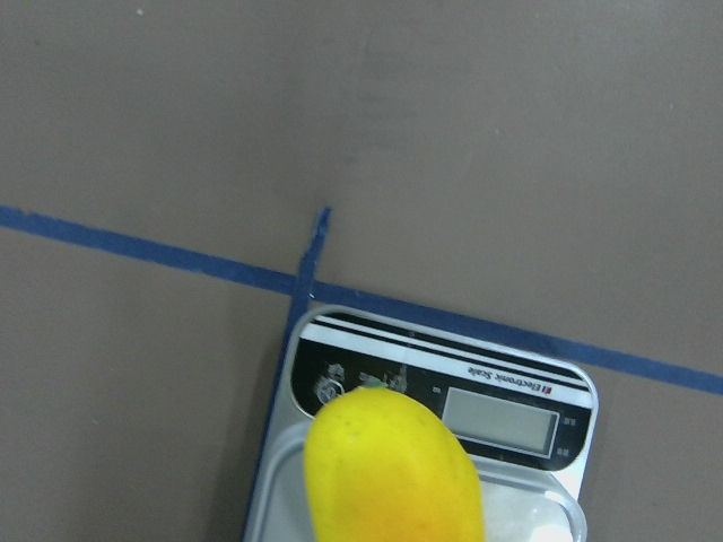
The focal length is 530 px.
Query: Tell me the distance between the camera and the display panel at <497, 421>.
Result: around 233 millimeters
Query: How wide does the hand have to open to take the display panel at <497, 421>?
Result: around 20 millimeters
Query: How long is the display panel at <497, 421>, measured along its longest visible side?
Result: around 51 millimeters
